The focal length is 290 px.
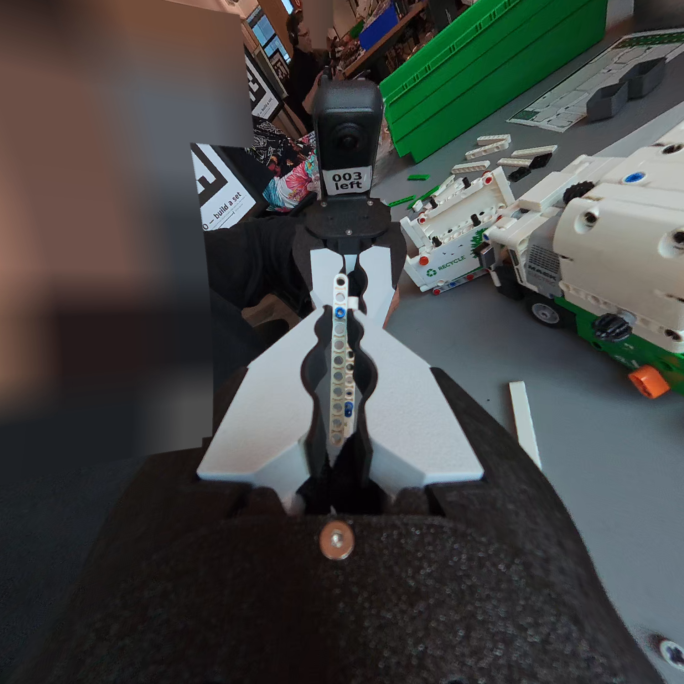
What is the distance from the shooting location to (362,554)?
48 mm

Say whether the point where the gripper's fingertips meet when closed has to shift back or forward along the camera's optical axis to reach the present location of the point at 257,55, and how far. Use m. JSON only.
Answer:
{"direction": "forward", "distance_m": 1.757}

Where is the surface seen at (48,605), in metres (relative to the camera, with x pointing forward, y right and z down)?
(0.190, -0.194, 0.174)

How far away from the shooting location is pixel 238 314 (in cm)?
44.2

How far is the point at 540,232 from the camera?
0.159 metres

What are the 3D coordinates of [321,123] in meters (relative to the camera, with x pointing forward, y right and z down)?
(0.184, -0.013, -0.140)

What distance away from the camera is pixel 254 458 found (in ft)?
0.220

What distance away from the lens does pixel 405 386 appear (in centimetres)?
8.8

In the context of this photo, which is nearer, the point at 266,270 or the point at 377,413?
the point at 377,413

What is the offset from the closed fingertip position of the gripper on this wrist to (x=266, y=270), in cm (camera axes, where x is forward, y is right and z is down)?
(32.7, -12.6, -10.5)

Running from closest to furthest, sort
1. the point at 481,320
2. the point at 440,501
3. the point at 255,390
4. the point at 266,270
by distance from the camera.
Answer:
the point at 440,501 < the point at 255,390 < the point at 481,320 < the point at 266,270

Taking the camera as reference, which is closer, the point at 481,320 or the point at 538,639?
the point at 538,639

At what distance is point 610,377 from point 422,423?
0.160 m

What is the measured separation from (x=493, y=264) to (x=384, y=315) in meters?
0.088

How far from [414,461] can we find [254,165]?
46.61 inches

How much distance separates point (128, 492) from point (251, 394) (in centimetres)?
3.4

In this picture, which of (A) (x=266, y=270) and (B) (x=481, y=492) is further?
(A) (x=266, y=270)

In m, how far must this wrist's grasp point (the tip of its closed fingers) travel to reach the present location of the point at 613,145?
0.309

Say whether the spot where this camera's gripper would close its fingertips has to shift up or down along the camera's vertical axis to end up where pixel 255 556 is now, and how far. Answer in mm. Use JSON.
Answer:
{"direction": "down", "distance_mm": 51}

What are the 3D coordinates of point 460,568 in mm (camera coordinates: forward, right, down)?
(46, 19, 36)

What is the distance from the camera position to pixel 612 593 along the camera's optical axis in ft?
0.396

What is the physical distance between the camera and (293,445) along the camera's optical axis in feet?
0.227

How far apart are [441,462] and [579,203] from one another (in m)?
0.133

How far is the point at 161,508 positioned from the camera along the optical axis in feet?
0.190

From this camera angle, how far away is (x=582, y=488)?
145mm

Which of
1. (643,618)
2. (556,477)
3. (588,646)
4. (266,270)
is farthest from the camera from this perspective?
(266,270)

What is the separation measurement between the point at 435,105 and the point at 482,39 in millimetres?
81
